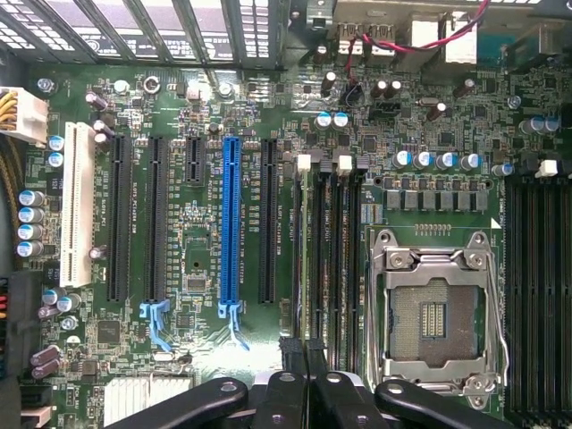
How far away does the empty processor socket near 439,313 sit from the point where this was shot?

The scene depth at the empty processor socket near 439,313 is 20.0 cm.

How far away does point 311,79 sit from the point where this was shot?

The scene depth at point 311,79 is 20.3 cm.

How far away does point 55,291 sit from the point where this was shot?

The scene depth at point 55,291 is 18.6 cm.

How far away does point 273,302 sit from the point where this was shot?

The scene depth at point 273,302 is 19.5 cm.

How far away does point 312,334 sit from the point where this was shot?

The scene depth at point 312,334 is 19.7 cm.

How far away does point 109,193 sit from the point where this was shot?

The scene depth at point 109,193 is 19.1 cm.

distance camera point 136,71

The depth of point 136,71 is 19.9 cm.

